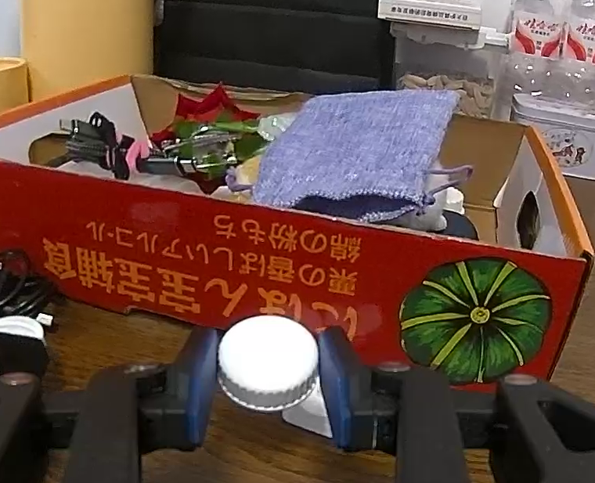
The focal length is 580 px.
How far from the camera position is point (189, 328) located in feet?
0.869

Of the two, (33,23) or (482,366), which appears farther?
(33,23)

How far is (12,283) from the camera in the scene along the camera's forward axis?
0.266 meters

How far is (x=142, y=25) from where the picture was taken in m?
0.539

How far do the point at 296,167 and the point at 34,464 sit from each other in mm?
220

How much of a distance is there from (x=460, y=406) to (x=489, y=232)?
32.1 cm

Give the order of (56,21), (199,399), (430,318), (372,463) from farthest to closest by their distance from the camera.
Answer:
(56,21) > (430,318) > (372,463) > (199,399)

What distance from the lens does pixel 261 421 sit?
21.6 centimetres

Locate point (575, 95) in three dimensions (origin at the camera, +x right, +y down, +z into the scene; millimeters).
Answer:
(313, -157, 583)

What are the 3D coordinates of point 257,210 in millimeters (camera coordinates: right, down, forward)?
(-15, -12, 223)

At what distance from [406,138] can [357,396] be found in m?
0.197

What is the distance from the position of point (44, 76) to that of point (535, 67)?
0.517 metres

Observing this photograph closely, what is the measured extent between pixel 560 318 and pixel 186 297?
0.156 m

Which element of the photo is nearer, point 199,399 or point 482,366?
point 199,399

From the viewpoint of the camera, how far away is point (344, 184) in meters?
0.255

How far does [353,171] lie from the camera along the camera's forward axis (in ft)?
0.860

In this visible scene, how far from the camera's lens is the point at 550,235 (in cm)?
25.4

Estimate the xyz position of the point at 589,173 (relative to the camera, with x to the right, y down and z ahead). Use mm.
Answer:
(295, -64, 533)

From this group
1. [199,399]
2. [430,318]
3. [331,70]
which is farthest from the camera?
[331,70]

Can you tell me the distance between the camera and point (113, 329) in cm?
25.8

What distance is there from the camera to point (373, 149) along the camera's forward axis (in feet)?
0.907

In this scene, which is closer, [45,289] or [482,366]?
[482,366]

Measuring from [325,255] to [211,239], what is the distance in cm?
4.7
